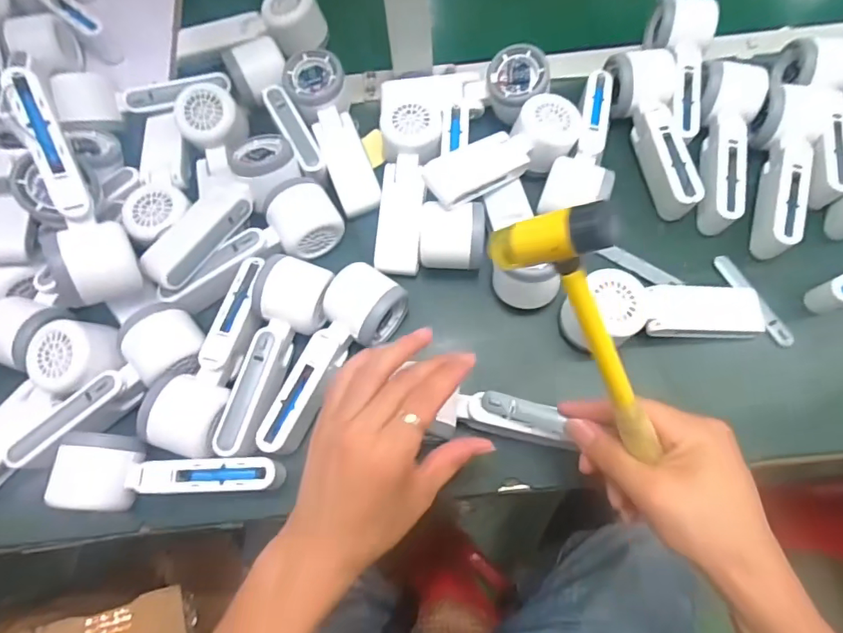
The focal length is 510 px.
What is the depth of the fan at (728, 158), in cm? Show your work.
Edges: (739, 62), (713, 235)
True span ≈ 16.1 cm
Span in pixels = sqrt((739 - 713)^2 + (235 - 62)^2) = 175 px
Depth = focal length * true span / span in pixels = 510 * 16.1 / 175 = 46.9 cm
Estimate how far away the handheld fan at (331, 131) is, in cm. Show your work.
Edges: (305, 50), (360, 215)
True span ≈ 17.3 cm
Span in pixels = sqrt((360 - 305)^2 + (215 - 50)^2) = 174 px
Depth = focal length * true span / span in pixels = 510 * 17.3 / 174 = 50.7 cm
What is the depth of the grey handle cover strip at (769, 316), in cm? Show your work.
Edges: (716, 257), (790, 346)
True span ≈ 10.3 cm
Span in pixels = sqrt((790 - 716)^2 + (346 - 257)^2) = 116 px
Depth = focal length * true span / span in pixels = 510 * 10.3 / 116 = 45.3 cm
